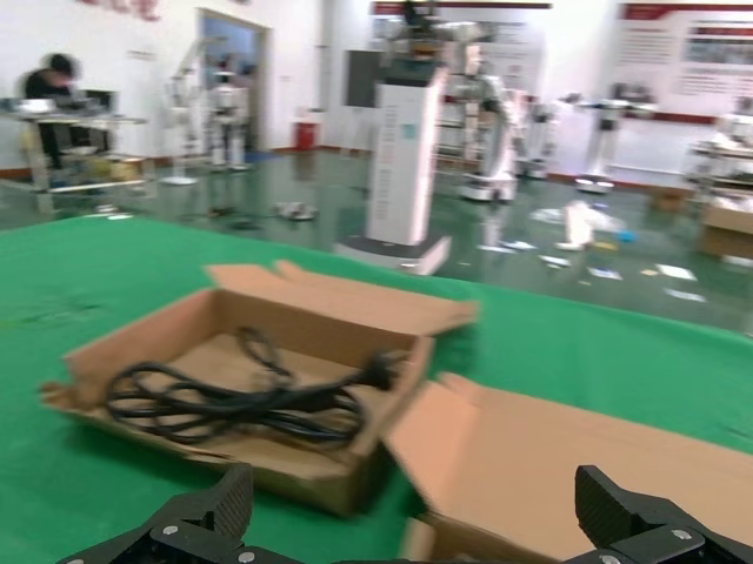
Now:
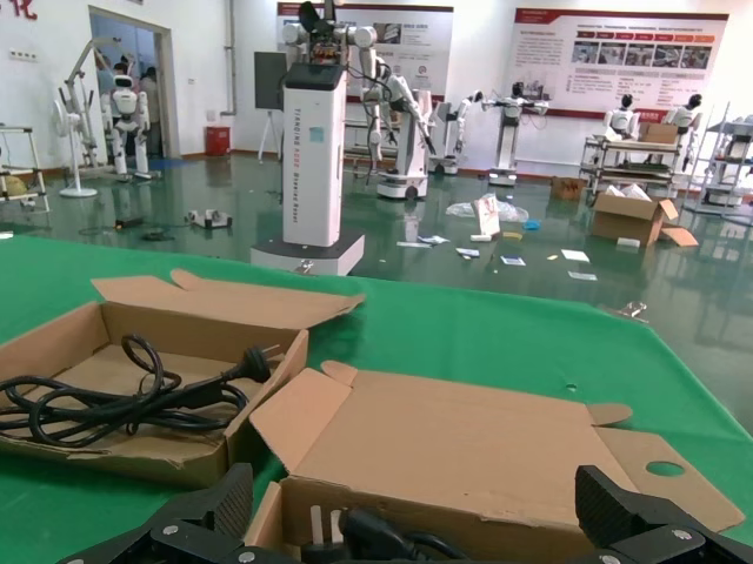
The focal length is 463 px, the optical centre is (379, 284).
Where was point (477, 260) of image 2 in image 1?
[566, 270]
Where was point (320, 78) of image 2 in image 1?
[416, 74]
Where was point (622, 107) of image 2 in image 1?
[739, 111]
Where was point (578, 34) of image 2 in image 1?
[691, 31]
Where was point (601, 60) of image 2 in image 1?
[717, 59]
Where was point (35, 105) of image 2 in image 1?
[146, 99]
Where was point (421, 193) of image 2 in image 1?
[507, 196]
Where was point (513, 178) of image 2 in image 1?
[606, 185]
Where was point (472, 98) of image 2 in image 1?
[564, 99]
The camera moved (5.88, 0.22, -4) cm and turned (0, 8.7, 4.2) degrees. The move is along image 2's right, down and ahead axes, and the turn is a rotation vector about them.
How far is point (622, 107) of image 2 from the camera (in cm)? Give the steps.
Match in image 1: (739, 111)
Lens distortion: small
Without the rotation = (739, 111) rotated by (0, -8.7, -4.2) degrees = (626, 106)
Parallax in x = 626 − 622 = 4 px, too small to triangulate
Depth by eye ≈ 630.0 cm
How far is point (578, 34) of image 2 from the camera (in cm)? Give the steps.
Match in image 1: (691, 31)
Lens distortion: small
Without the rotation = (691, 31) rotated by (0, -8.7, -4.2) degrees = (581, 33)
Parallax in x = 581 − 578 = 3 px, too small to triangulate
Depth by eye ≈ 617.2 cm
